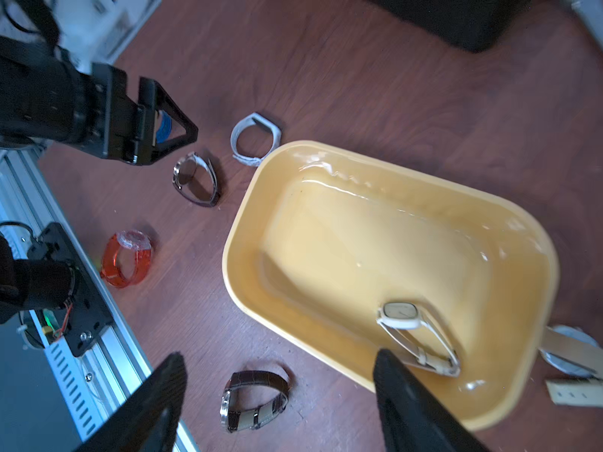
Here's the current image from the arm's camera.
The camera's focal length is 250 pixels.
If the hand keeps moving straight where it points, how far until the fingertips are level with the white-strapped watch at x=400, y=313? Answer in millimetres. Format: JSON
=> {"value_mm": 120}
What left/right and up/down correction puts the yellow storage box at x=511, y=219 dead ahead of the jaws? Answer in millimetres. Format: JSON Count right and down as positive.
=> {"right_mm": 175, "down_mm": -3}
Give the lateral move that would center the gripper on the white-strapped watch at x=400, y=313. Answer in millimetres. Format: JSON Positive means right.
=> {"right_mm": 111}
How much further along its pointing direction must the tool tip go to reach the level of the yellow storage box at x=511, y=219? Answer in millimetres. Format: JSON
=> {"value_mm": 115}
